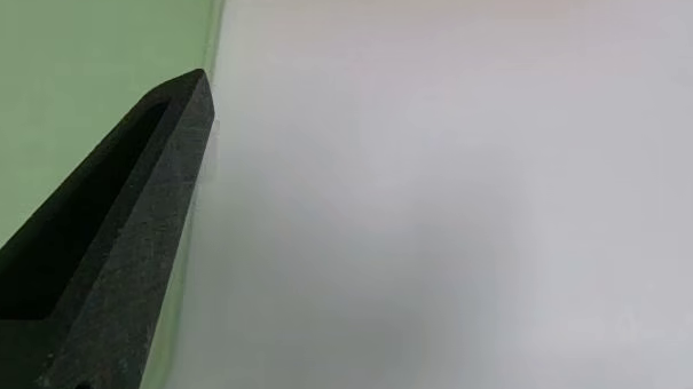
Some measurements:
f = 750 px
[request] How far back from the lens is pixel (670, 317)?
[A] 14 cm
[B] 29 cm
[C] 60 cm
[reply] [B] 29 cm
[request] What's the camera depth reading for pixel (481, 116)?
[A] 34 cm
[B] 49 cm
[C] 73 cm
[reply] [A] 34 cm
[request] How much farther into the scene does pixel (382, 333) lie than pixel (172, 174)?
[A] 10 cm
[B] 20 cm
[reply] [B] 20 cm
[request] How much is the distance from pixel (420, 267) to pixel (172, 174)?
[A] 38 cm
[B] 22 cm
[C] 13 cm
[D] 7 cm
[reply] [B] 22 cm
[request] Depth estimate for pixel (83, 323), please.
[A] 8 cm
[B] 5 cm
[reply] [A] 8 cm
